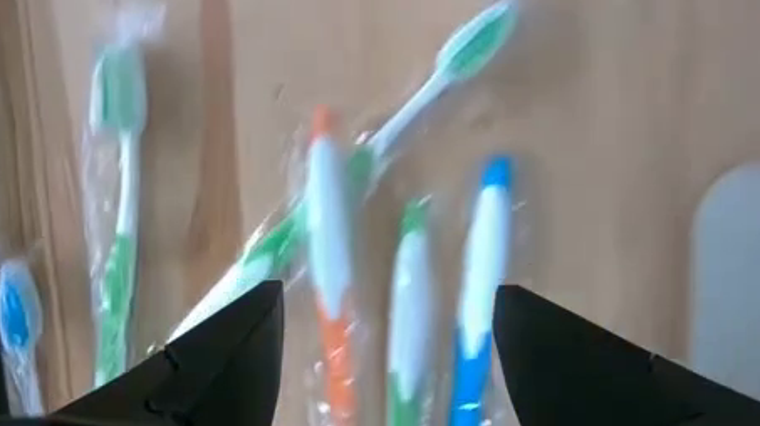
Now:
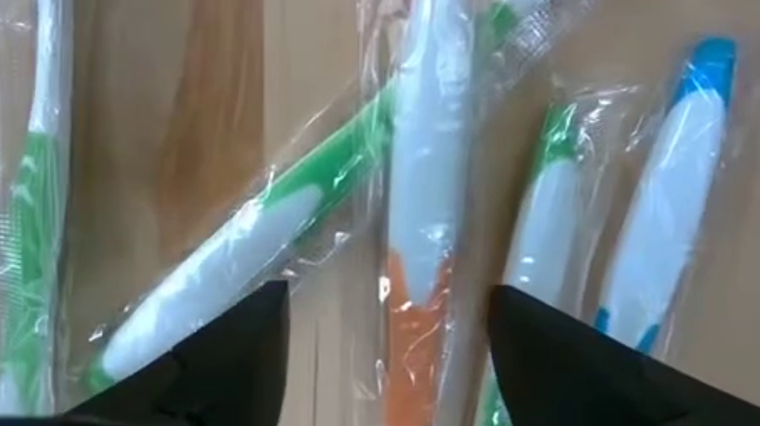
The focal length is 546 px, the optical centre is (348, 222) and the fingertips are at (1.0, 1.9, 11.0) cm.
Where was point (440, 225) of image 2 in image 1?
[341, 272]
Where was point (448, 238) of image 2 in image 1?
[347, 280]
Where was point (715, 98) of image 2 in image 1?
[503, 190]
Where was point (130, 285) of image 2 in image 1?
[169, 318]
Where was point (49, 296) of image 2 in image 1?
[124, 325]
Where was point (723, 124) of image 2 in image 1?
[508, 207]
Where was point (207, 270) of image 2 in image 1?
[211, 308]
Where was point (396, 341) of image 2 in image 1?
[327, 341]
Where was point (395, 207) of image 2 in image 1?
[313, 264]
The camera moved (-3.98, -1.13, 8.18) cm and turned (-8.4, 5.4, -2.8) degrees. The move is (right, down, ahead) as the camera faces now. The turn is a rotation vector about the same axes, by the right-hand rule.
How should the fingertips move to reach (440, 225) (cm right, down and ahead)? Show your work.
Same point in image 1: (341, 272)
Lens distortion: small
Corrected for the turn = (341, 272) rotated by (8.4, -5.4, 2.8) degrees = (289, 190)
Parallax in x = 289 - 440 = -151 px
Pixels from centre = 289 - 348 = -59 px
Depth = (focal length · move right - pixels from centre · move ahead) / parallax = (546 · (-3.98) - (-59) · 8.18) / (-151) = (-2173.08 - (-482.62)) / (-151) = -1690.46 / (-151) = 11.2 cm
Right of the camera = (x - centre x) · depth / focal length = (440 - 348) · 11.2 / 546 = 1.9 cm
Down from the camera = (y - centre y) · depth / focal length = (225 - 222) · 11.2 / 546 = 0.1 cm
Offset = (right, down, depth) - fingertips = (1.9, 0.1, 11.2) - (1.0, 1.9, 11.0) = (0.9, -1.8, 0.2) cm
Between the fingers? maybe
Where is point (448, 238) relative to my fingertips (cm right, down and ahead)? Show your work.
Same point in image 1: (347, 280)
Lens distortion: small
Corrected for the turn = (347, 280) rotated by (8.4, -5.4, 2.8) degrees = (295, 198)
Parallax in x = 295 - 448 = -153 px
Pixels from centre = 295 - 348 = -53 px
Depth = (focal length · move right - pixels from centre · move ahead) / parallax = (546 · (-3.98) - (-53) · 8.18) / (-153) = (-2173.08 - (-433.54)) / (-153) = -1739.54 / (-153) = 11.4 cm
Right of the camera = (x - centre x) · depth / focal length = (448 - 348) · 11.4 / 546 = 2.1 cm
Down from the camera = (y - centre y) · depth / focal length = (238 - 222) · 11.4 / 546 = 0.3 cm
Offset = (right, down, depth) - fingertips = (2.1, 0.3, 11.4) - (1.0, 1.9, 11.0) = (1.1, -1.6, 0.4) cm
Between the fingers? maybe
